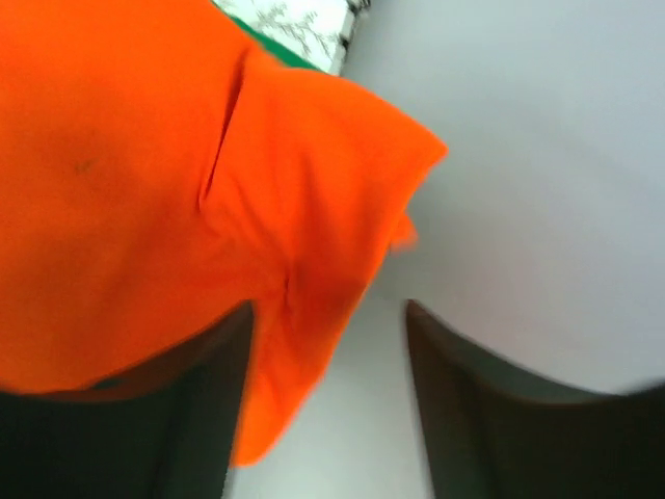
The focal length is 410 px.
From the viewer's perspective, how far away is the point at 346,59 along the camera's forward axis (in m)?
0.367

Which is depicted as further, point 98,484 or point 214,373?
point 214,373

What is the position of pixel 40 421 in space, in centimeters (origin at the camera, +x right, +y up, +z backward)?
(-3.2, -1.8, -4.4)

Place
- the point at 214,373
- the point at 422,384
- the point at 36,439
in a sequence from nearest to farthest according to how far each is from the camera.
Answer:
the point at 36,439, the point at 214,373, the point at 422,384

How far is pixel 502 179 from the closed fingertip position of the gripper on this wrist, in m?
0.158

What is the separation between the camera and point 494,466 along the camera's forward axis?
63 mm

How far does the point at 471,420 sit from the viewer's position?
0.241 feet

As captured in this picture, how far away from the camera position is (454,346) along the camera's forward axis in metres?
0.097

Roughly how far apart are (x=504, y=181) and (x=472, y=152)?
30mm

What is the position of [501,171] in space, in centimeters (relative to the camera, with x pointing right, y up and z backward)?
(10.3, 5.1, -24.8)

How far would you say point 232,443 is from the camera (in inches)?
4.33

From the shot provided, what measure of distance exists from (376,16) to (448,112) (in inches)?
5.56

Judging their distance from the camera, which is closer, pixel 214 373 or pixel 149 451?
pixel 149 451

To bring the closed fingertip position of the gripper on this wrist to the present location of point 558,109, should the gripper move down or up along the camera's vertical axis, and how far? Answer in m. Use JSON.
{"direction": "up", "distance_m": 0.102}

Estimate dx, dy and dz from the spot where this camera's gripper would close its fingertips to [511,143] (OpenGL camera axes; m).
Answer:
(0.110, 0.086, -0.096)

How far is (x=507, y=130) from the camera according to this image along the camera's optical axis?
0.247 metres

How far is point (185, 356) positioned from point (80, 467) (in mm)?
41

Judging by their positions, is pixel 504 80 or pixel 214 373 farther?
pixel 504 80

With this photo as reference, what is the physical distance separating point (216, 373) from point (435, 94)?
263 mm

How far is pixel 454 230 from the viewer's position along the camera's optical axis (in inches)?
10.47

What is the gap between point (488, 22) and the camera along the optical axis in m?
0.267

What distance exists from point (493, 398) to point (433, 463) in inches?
1.97

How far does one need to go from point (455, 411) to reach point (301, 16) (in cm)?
31.3

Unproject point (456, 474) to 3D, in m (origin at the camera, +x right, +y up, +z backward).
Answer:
(0.025, -0.045, -0.082)

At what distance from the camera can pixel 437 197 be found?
275 mm

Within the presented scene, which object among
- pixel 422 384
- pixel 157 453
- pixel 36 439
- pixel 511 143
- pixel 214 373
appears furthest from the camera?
pixel 511 143

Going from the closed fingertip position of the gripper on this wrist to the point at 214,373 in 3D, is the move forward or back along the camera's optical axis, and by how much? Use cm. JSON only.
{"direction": "back", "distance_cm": 5.5}
